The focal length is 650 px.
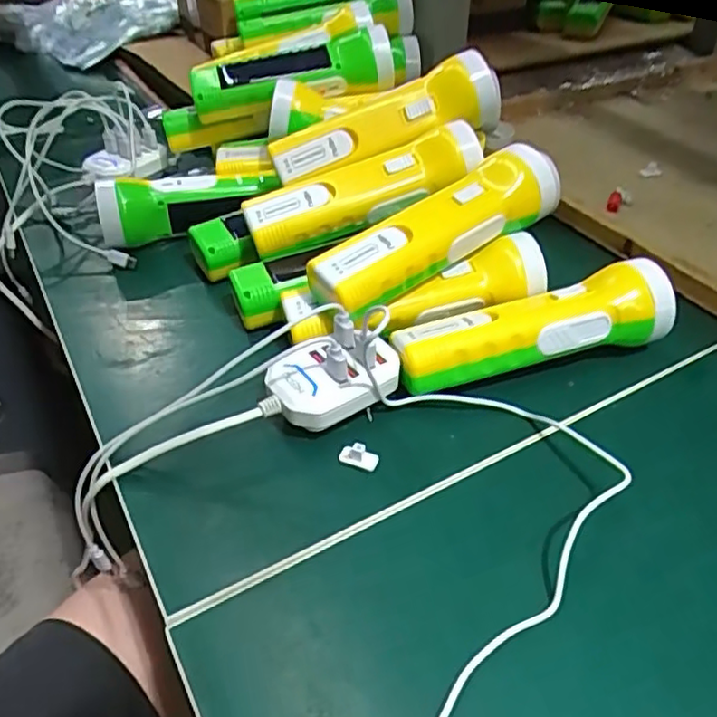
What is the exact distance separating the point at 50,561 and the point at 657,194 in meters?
1.087

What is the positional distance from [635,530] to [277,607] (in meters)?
0.171

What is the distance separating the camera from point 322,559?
0.306 m

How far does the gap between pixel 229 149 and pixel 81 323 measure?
0.199 m

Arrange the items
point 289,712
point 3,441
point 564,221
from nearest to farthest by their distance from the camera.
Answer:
1. point 289,712
2. point 564,221
3. point 3,441

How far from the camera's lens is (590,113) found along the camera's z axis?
710 millimetres

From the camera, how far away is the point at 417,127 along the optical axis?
0.474 meters

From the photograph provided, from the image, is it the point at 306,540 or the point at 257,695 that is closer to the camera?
the point at 257,695

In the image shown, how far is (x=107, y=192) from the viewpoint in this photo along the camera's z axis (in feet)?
1.616

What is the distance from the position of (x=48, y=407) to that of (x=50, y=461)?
12.6 cm

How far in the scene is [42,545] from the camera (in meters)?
1.140

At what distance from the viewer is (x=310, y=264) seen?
15.02 inches

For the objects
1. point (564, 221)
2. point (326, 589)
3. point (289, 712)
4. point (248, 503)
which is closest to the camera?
point (289, 712)

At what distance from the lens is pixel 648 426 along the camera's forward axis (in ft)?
1.194

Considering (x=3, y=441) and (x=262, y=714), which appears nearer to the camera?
(x=262, y=714)

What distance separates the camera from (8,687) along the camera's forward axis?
381mm

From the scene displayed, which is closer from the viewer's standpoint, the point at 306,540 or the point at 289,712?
the point at 289,712

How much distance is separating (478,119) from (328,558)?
0.337m

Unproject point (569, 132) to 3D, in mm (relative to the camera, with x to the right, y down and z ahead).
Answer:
(227, -243, 696)

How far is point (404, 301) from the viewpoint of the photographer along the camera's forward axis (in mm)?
406

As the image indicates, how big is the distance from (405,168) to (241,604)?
0.981 feet

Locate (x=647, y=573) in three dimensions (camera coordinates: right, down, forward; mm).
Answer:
(131, 97, 294)

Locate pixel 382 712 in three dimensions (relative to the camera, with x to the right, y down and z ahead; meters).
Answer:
(0.009, 0.138, 0.252)
